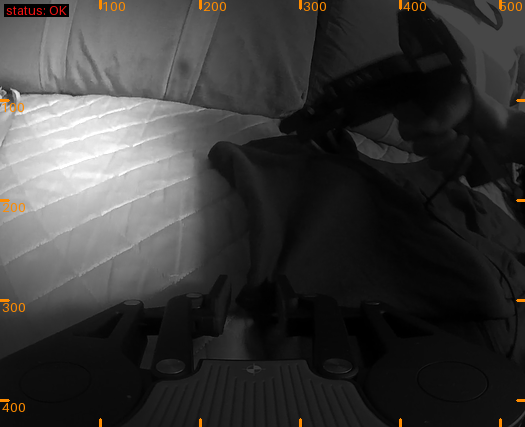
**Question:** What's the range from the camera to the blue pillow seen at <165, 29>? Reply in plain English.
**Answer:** The estimated depth of the blue pillow seen at <165, 29> from the camera is 287 millimetres.

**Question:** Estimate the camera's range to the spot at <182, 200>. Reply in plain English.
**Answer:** Along the camera's viewing axis, the spot at <182, 200> is 225 millimetres out.

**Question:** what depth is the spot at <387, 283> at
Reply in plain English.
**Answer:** From the viewpoint of this photo, the spot at <387, 283> is 179 millimetres away.

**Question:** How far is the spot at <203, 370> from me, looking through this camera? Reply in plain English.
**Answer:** The distance between the camera and the spot at <203, 370> comes out to 59 millimetres.

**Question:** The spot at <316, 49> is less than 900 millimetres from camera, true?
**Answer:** yes

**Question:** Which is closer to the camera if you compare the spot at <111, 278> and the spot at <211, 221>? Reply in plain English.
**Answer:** In this photo, of the spot at <111, 278> and the spot at <211, 221>, the one closer to the camera is the spot at <111, 278>.

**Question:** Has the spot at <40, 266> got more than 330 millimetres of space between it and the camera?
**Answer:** no

